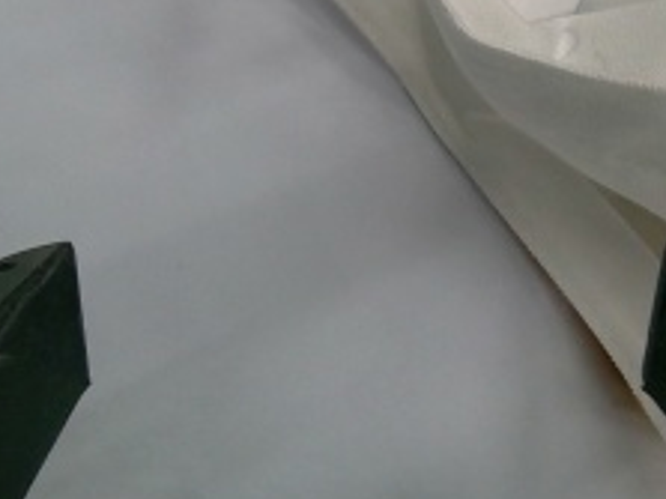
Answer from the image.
Operator: I need to know which of pixel column 285, row 285 and pixel column 551, row 126 is farther from the camera.
Robot: Pixel column 285, row 285, it's more distant.
Operator: Could you estimate how far pixel column 141, row 258 is from the camera?
Robot: I'd say 15.8cm.
Operator: please estimate depth for pixel column 413, row 234
Robot: It's roughly 18.3cm from the lens.
Operator: Say how far pixel column 273, row 85 is from pixel column 422, row 162.
Robot: About 4.9cm.
Operator: Distance, pixel column 285, row 285 to pixel column 413, row 234?
Robot: Estimated: 4.1cm.
Operator: How far from pixel column 141, row 258 is pixel column 449, row 124?
Robot: 9.8cm
Operator: What's the camera's distance to pixel column 422, row 162?
Robot: 19.2cm or so.
Operator: Camera distance of pixel column 449, row 124?
Robot: Close to 19.5cm.
